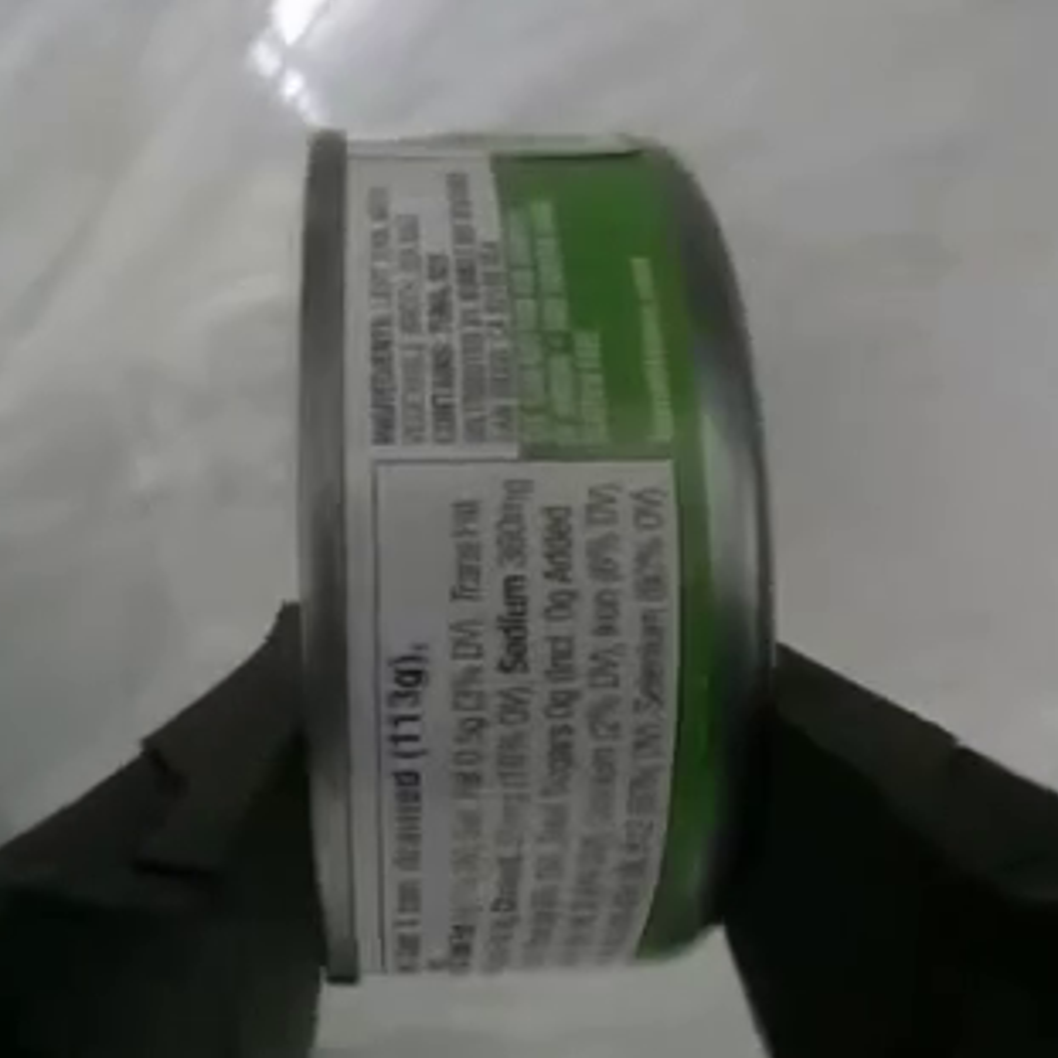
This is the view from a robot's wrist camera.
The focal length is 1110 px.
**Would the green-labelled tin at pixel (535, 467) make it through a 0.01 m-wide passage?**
Nope.

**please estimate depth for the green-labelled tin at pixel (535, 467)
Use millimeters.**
78 mm.

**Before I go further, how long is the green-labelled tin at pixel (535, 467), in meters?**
0.067 m.

